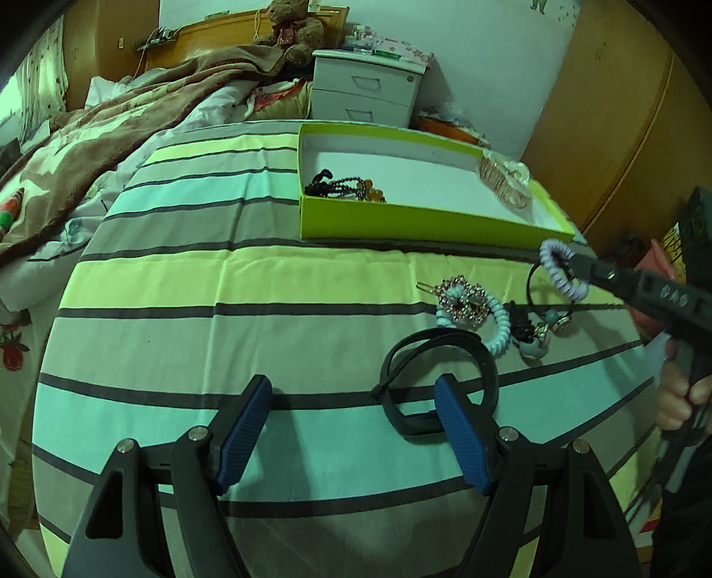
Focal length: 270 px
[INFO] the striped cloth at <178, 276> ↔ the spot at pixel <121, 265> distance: 5.8cm
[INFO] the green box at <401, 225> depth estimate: 18.0cm
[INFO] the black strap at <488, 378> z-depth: 13.6cm
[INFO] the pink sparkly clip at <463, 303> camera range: 15.5cm
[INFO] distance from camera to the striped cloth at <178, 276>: 14.9cm
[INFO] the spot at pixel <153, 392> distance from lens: 10.8cm
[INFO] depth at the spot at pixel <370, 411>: 12.5cm
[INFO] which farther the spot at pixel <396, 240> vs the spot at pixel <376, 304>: the spot at pixel <396, 240>
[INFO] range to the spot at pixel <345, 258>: 17.6cm
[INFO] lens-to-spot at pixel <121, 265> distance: 14.5cm
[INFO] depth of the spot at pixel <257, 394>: 9.9cm
